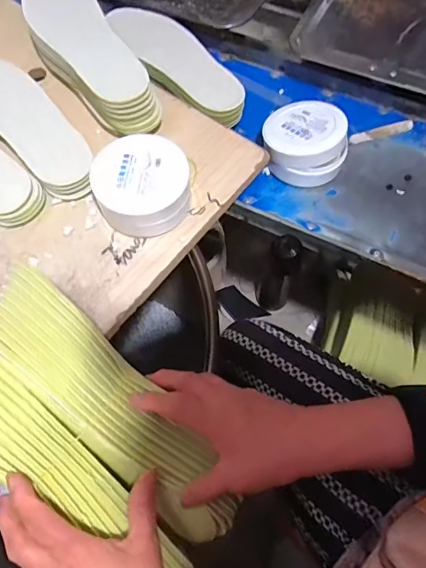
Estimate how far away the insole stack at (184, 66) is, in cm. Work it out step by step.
Endpoints: (118, 7), (237, 124)
Real span: about 23.1 cm
Apparent span = sqrt((237 - 118)^2 + (124 - 7)^2) = 167 px
Focal length: about 430 px
Distance = focal length * real span / apparent span = 430 * 23.1 / 167 = 59.5 cm
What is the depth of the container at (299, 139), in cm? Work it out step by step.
Endpoints: (304, 100), (304, 188)
Real span: about 11.3 cm
Apparent span = 188 - 100 = 88 px
Distance = focal length * real span / apparent span = 430 * 11.3 / 88 = 55.2 cm
